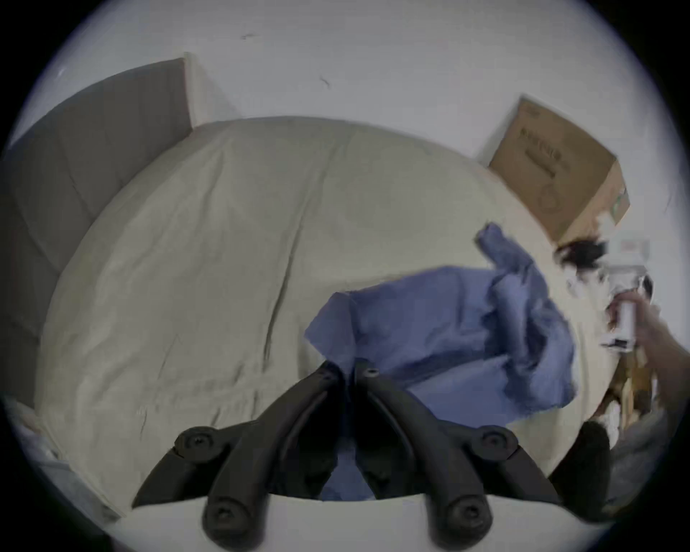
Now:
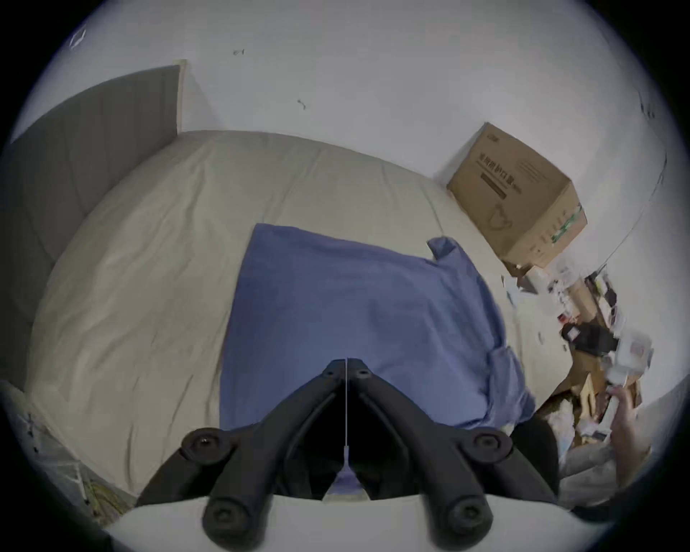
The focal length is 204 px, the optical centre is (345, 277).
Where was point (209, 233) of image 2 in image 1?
[231, 225]
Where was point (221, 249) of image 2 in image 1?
[247, 245]
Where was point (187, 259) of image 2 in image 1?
[203, 261]
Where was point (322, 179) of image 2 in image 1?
[363, 157]
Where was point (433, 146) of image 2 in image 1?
[472, 122]
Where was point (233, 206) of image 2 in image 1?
[260, 190]
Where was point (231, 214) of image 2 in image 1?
[259, 200]
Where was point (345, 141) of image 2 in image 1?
[378, 120]
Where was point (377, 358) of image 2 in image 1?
[466, 381]
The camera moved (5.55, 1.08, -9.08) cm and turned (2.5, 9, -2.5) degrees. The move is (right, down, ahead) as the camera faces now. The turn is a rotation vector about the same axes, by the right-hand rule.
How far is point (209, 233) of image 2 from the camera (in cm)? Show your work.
In image 1: (231, 225)
Lens distortion: too large to triangulate
Estimated depth ~ 32.8 cm
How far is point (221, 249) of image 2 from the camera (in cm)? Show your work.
In image 1: (247, 245)
Lens distortion: too large to triangulate
Estimated depth ~ 31.7 cm
